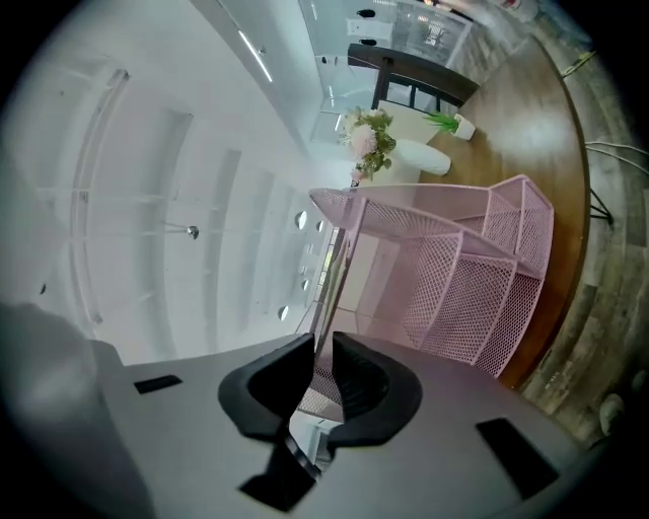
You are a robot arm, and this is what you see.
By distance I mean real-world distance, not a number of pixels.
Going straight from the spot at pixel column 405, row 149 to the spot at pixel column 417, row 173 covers 299 mm.
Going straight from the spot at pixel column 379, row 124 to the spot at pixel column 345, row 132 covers 99 mm.
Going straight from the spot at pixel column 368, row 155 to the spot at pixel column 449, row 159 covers 253 mm.
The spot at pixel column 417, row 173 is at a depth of 570 mm.
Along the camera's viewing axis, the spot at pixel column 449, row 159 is 327 mm out.
